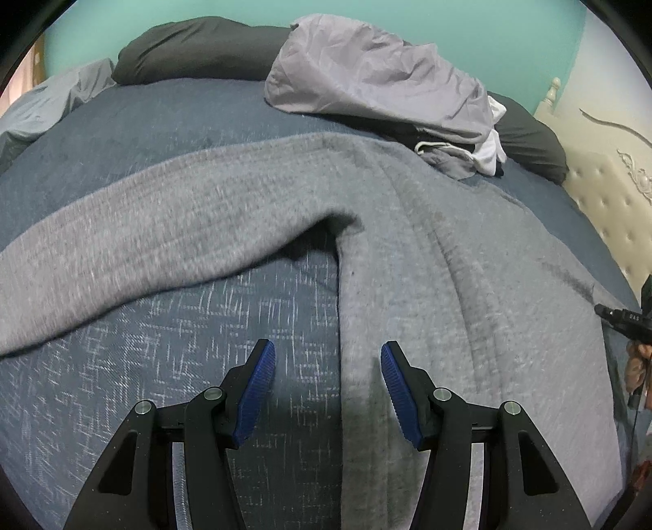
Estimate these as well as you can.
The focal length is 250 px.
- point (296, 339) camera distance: 14.3 centimeters
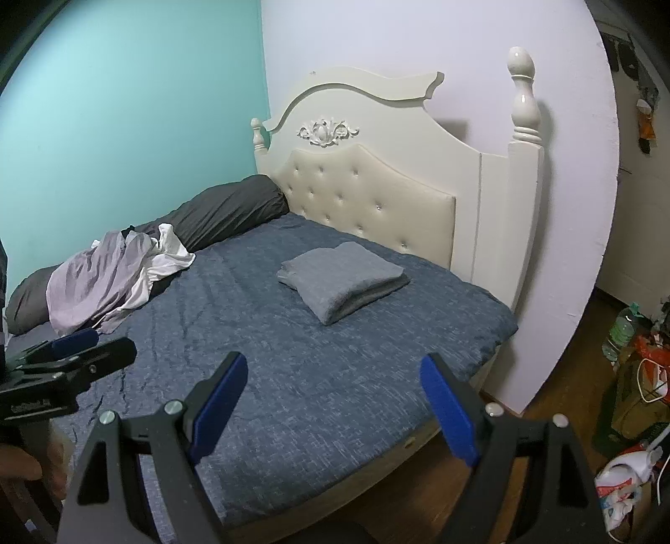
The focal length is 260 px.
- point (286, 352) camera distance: 51.4 centimeters
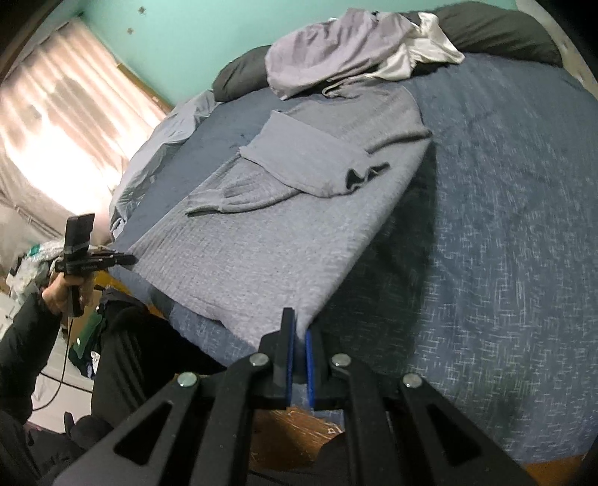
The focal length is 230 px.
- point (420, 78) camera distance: 45.4 centimeters
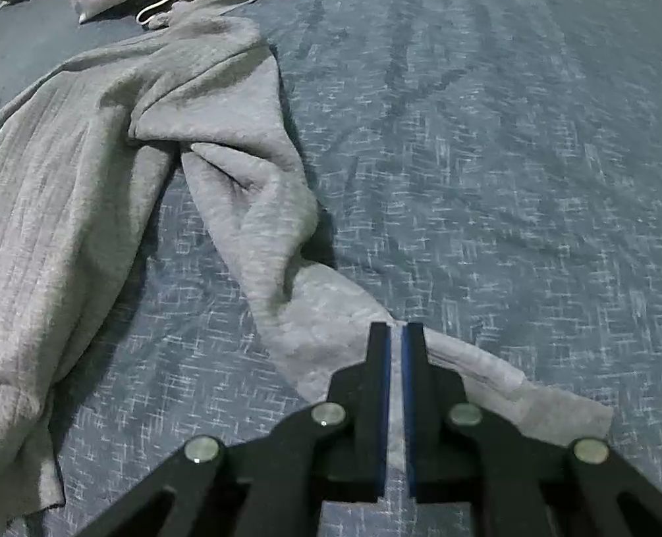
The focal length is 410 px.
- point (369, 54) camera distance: 38.6 centimeters
